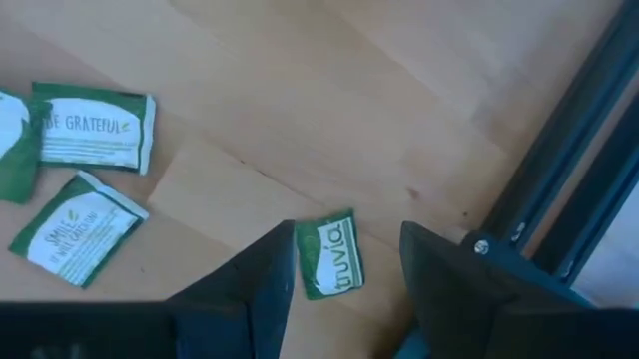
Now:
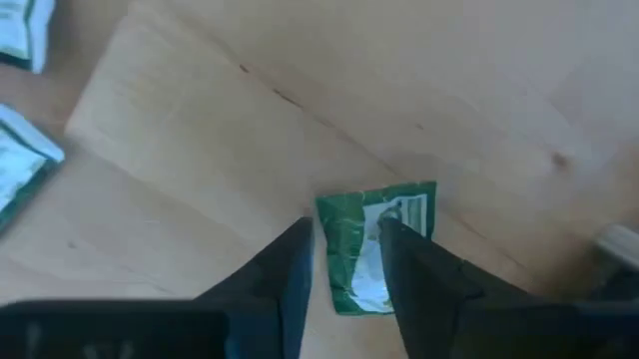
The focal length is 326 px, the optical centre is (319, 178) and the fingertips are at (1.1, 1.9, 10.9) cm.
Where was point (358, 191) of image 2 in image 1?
[313, 219]
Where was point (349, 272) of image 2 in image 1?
[314, 269]
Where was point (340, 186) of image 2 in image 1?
[301, 219]
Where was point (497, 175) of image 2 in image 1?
[383, 204]
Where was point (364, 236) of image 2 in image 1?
[321, 246]
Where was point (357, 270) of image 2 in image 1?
[318, 267]
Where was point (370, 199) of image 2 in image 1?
[320, 223]
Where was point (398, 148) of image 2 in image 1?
[327, 194]
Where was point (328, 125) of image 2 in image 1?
[288, 186]
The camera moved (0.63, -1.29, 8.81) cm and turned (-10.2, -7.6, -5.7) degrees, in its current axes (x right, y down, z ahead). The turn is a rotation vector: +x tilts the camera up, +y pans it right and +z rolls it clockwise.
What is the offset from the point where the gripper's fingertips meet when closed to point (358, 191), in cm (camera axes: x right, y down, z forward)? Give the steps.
In image 1: (313, 219)
Lens distortion: small
Without the rotation = (313, 219) rotated by (10.2, 7.6, 5.7) degrees = (355, 162)
Shift in y = 162 - 191 = -29 px
Pixels from centre = 162 - 178 = -16 px
Depth = (focal length * move down - pixels from centre * move ahead) / shift = (326 * (-1.29) - (-16) * 8.81) / (-29) = (-420.54 - (-140.96)) / (-29) = -279.58 / (-29) = 9.6 cm
Right of the camera = (x - centre x) * depth / focal length = (358 - 319) * 9.6 / 326 = 1.1 cm
Down from the camera = (y - centre y) * depth / focal length = (191 - 178) * 9.6 / 326 = 0.4 cm
Offset = (right, down, depth) - fingertips = (1.1, 0.4, 9.6) - (1.1, 1.9, 10.9) = (0.0, -1.5, -1.3) cm
Between the fingers? maybe
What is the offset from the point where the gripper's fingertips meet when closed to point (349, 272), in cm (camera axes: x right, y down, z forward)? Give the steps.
In image 1: (314, 269)
Lens distortion: small
Without the rotation = (314, 269) rotated by (10.2, 7.6, 5.7) degrees = (351, 210)
Shift in y = 210 - 272 = -62 px
Pixels from centre = 210 - 178 = 32 px
Depth = (focal length * move down - pixels from centre * move ahead) / shift = (326 * (-1.29) - 32 * 8.81) / (-62) = (-420.54 - 281.92) / (-62) = -702.46 / (-62) = 11.3 cm
Right of the camera = (x - centre x) * depth / focal length = (349 - 319) * 11.3 / 326 = 1.0 cm
Down from the camera = (y - centre y) * depth / focal length = (272 - 178) * 11.3 / 326 = 3.3 cm
Offset = (right, down, depth) - fingertips = (1.0, 3.3, 11.3) - (1.1, 1.9, 10.9) = (-0.1, 1.4, 0.4) cm
Between the fingers? maybe
